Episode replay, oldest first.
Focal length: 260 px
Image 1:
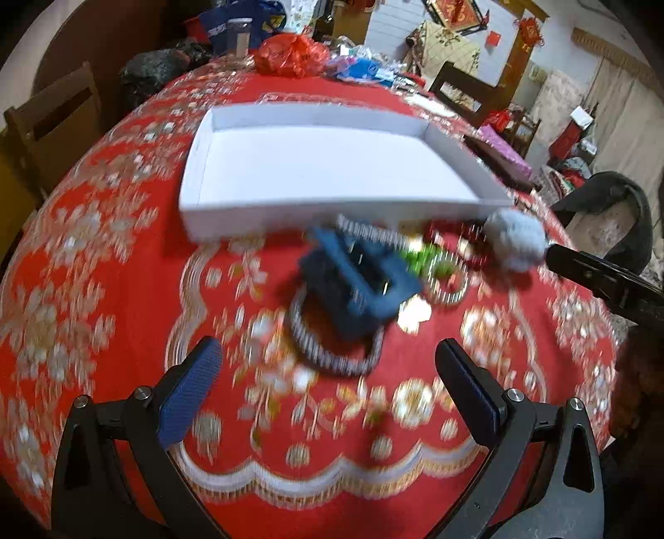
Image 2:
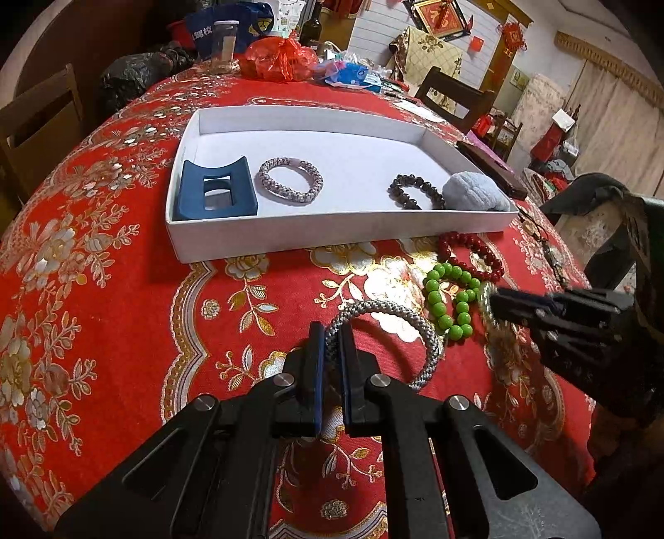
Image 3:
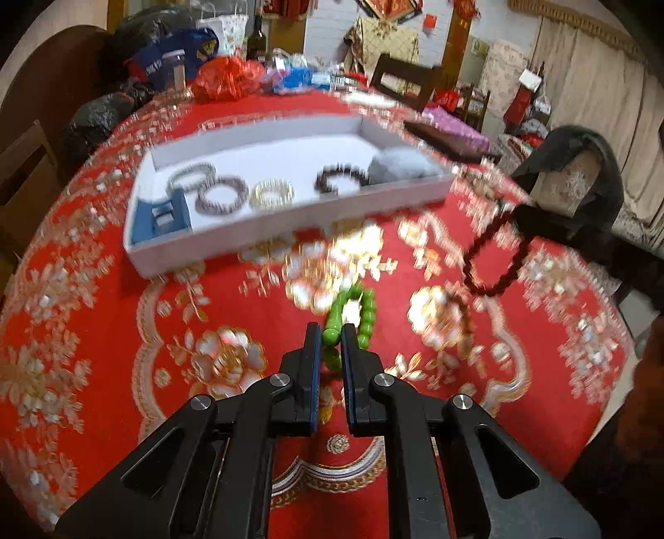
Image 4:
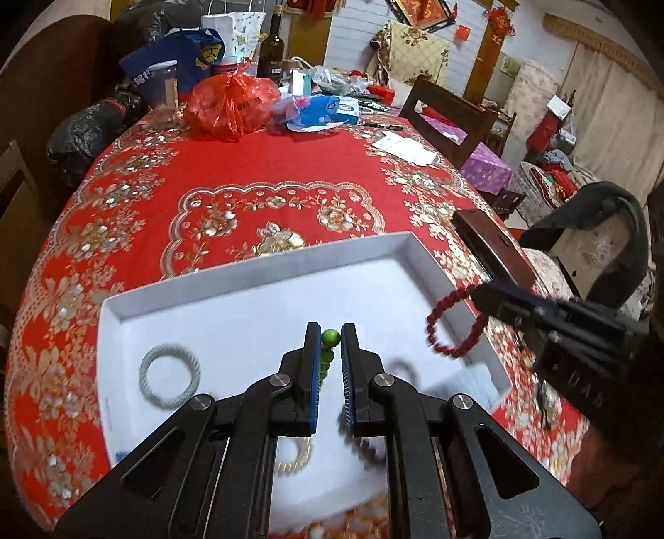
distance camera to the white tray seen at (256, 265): 22.9 centimetres.
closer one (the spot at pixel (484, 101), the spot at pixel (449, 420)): The spot at pixel (449, 420).
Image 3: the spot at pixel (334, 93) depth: 64.3 centimetres.
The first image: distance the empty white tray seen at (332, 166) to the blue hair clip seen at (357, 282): 16.8 centimetres.
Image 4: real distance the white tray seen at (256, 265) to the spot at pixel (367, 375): 16.9 centimetres.
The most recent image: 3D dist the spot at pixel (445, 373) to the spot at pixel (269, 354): 16.7 centimetres.
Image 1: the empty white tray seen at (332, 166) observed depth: 25.4 centimetres.
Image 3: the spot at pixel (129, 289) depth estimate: 15.9 centimetres.
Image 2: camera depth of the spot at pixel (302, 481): 8.5 centimetres.
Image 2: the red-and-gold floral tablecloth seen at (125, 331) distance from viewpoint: 10.4 centimetres.
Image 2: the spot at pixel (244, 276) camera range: 14.5 centimetres.
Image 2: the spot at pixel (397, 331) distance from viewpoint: 14.4 centimetres.
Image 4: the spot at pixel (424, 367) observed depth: 22.0 centimetres.
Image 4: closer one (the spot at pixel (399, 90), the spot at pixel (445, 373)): The spot at pixel (445, 373).
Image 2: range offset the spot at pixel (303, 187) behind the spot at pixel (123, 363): 11.1 centimetres.
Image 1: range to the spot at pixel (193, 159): 18.3 centimetres.
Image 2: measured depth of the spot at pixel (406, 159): 30.4 centimetres.
